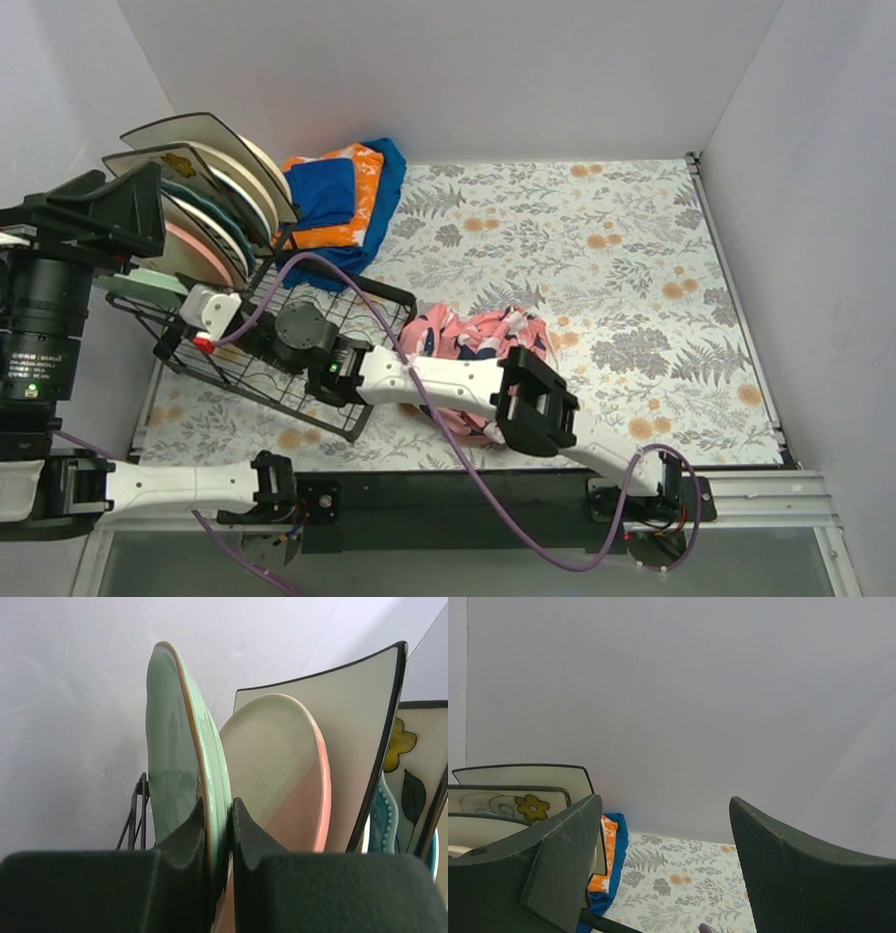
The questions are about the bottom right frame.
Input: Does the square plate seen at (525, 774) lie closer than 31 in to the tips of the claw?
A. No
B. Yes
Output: B
